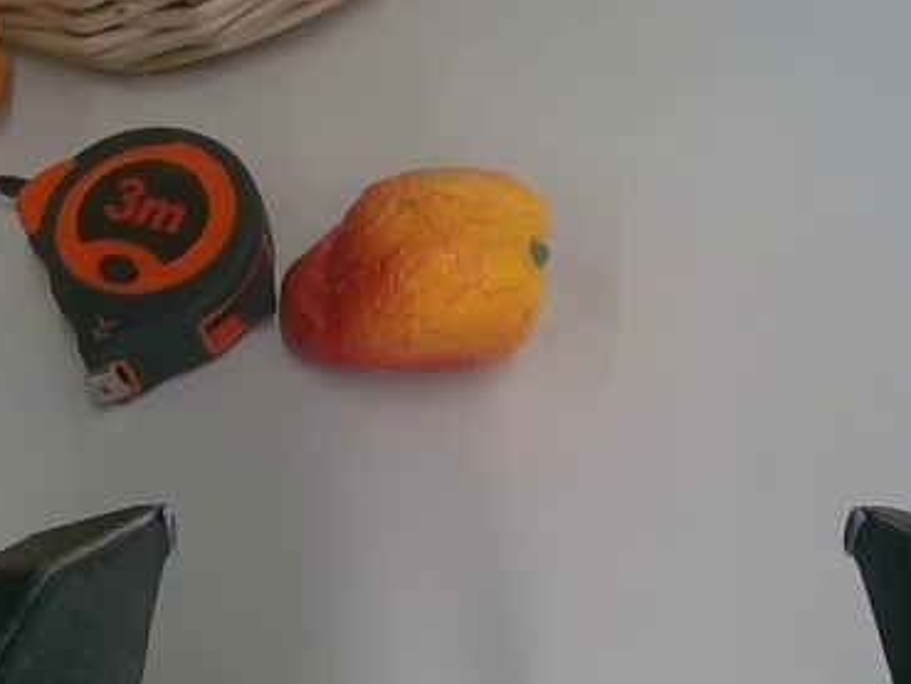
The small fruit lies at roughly 22 cm from the camera.
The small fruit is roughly 6 cm across.
